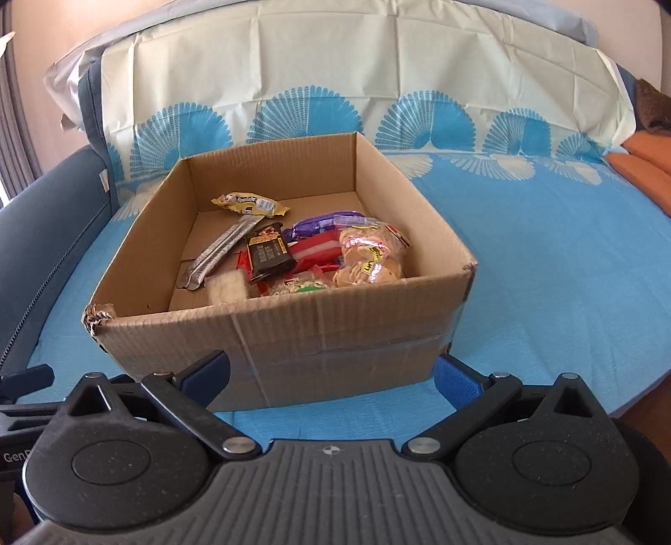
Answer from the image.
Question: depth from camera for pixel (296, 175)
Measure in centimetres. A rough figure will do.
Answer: Approximately 47 cm.

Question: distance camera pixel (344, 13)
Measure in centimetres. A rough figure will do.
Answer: Approximately 52 cm.

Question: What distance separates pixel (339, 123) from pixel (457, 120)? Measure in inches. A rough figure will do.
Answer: Approximately 12 in.

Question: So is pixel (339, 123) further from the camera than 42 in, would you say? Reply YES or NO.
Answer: NO.

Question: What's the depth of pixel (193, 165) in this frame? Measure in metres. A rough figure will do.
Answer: Approximately 0.43 m.

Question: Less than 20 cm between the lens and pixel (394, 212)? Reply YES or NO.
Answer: NO.

